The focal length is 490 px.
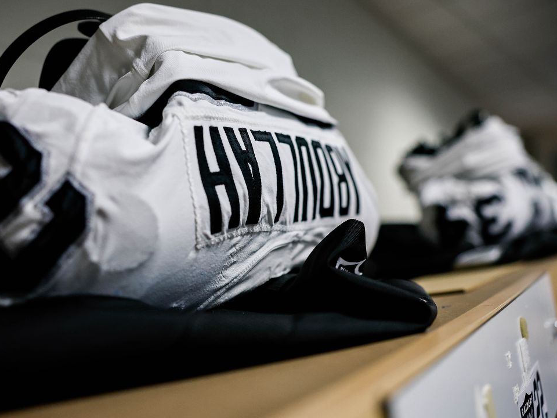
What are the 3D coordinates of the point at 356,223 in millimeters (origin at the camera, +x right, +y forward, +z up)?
(56, 358, -10)

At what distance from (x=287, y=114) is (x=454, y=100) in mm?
2679

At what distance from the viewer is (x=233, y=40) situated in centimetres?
46

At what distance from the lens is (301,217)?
0.43 m

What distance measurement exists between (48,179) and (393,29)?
2128 mm

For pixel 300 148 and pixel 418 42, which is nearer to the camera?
pixel 300 148

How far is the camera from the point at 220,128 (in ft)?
1.20

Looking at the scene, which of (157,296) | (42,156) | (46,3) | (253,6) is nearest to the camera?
(42,156)

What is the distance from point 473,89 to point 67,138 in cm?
324

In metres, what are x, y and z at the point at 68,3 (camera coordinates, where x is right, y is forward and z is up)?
(-0.24, 0.55, 0.23)

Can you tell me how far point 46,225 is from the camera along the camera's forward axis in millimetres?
244

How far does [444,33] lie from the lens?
2.31 metres

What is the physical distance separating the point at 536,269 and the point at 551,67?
8.84ft

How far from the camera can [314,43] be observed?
119cm

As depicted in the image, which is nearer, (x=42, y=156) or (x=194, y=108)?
(x=42, y=156)

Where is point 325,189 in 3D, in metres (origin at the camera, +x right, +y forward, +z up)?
(0.04, 0.46, 0.02)

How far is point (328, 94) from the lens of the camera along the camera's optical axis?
4.37 feet

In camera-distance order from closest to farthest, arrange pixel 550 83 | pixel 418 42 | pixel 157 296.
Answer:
pixel 157 296
pixel 418 42
pixel 550 83

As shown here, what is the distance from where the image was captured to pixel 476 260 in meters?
0.96

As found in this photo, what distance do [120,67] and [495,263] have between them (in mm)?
775

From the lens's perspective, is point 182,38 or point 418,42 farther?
point 418,42

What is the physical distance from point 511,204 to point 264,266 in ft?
3.11

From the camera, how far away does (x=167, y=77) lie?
37 centimetres
